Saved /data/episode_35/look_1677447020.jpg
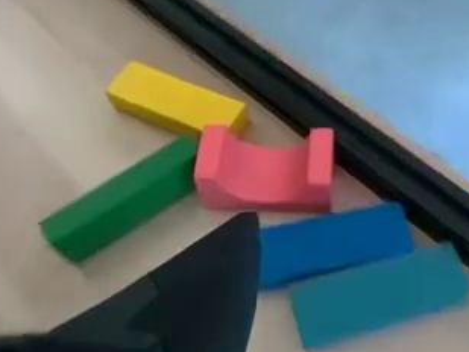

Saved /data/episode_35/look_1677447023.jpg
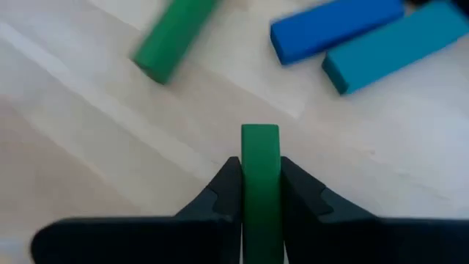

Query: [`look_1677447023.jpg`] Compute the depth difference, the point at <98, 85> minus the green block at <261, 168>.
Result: It's 2.6 inches farther away.
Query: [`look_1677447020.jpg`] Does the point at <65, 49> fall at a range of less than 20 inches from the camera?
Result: Yes.
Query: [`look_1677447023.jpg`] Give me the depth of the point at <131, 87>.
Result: Around 6.1 inches.
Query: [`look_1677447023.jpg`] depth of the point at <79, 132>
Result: Roughly 6.0 inches.
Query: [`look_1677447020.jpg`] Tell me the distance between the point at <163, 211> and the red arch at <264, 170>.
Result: It comes to 2.2 inches.
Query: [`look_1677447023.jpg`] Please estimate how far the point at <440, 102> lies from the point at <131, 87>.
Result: Around 7.3 inches, point to point.
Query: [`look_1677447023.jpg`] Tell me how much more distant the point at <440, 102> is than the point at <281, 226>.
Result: That's about 1.7 inches.
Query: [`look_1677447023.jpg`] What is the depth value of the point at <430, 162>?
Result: That's 4.9 inches.
